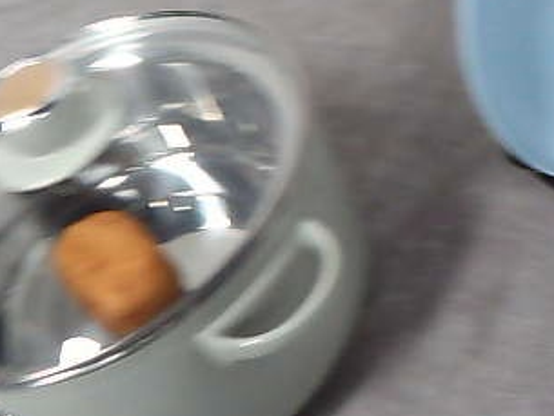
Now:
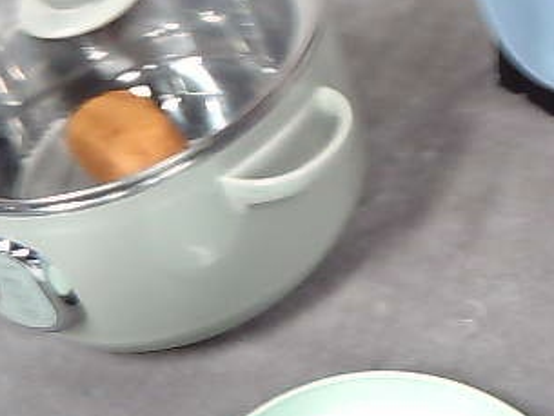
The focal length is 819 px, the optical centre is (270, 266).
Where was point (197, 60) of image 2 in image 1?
[187, 156]
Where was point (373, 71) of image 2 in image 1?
[374, 149]
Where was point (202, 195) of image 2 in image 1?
[186, 353]
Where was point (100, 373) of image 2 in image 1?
out of view
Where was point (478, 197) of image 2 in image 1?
[489, 295]
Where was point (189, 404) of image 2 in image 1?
out of view
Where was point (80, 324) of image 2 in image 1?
out of view
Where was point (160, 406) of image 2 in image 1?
out of view
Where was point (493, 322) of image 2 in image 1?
out of view
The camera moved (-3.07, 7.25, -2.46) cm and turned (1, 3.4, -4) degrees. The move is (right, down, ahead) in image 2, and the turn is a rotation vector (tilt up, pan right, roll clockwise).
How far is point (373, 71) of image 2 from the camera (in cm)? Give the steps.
Same point in image 1: (374, 149)
Lens distortion: small
Corrected for the turn = (374, 149) rotated by (-1, -3.4, 4) degrees = (332, 170)
Shift in y = 170 - 71 = 99 px
Pixels from centre = 170 - 266 = -96 px
Depth = (focal length * move down - pixels from centre * move ahead) / shift = (819 * 7.25 - (-96) * (-2.46)) / 99 = (5937.75 - 236.16) / 99 = 5701.59 / 99 = 57.6 cm
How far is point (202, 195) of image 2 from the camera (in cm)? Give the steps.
Same point in image 1: (186, 353)
Lens distortion: small
Corrected for the turn = (186, 353) rotated by (-1, -3.4, 4) degrees = (130, 360)
Shift in y = 360 - 195 = 165 px
Pixels from centre = 360 - 266 = 94 px
Depth = (focal length * move down - pixels from centre * move ahead) / shift = (819 * 7.25 - 94 * (-2.46)) / 165 = (5937.75 - (-231.24)) / 165 = 6168.99 / 165 = 37.4 cm
